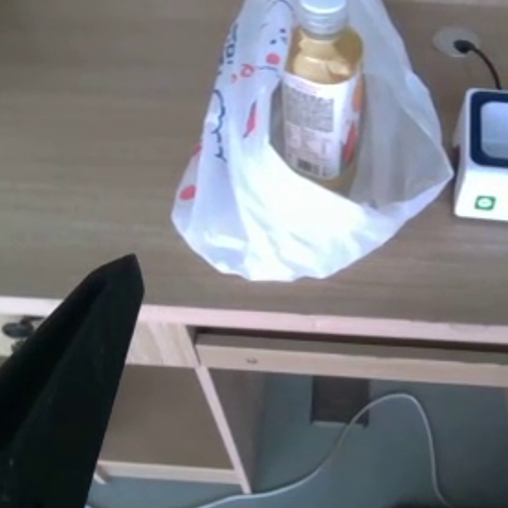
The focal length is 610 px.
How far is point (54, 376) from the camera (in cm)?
9.2
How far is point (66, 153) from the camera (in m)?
0.62
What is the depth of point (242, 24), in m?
0.55
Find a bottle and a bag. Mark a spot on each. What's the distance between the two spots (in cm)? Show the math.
Bottle: pixel (323, 66), depth ≈ 48.5 cm
Bag: pixel (274, 230), depth ≈ 47.4 cm
Gap in the image plane ≈ 13.7 cm
Depth gap = 48.5 - 47.4 = 1.1 cm
Straight-line distance = √(gap in the image plane² + depth gap²) = √(13.7² + 1.1²) = 13.7 cm
